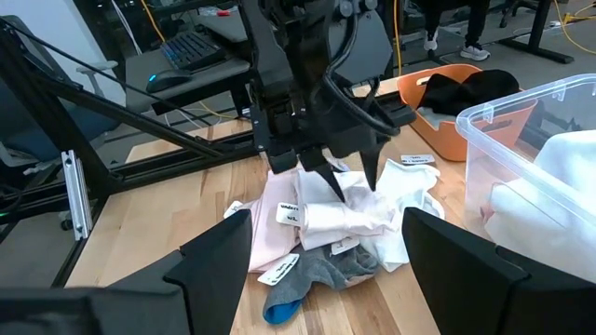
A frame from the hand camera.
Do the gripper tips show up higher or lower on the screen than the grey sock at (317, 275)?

In the image, the gripper tips appear higher than the grey sock at (317, 275).

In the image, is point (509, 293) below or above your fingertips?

In the image, point (509, 293) is below the fingertips.

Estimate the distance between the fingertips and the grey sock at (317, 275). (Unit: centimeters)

About 24.5 cm from the grey sock at (317, 275).

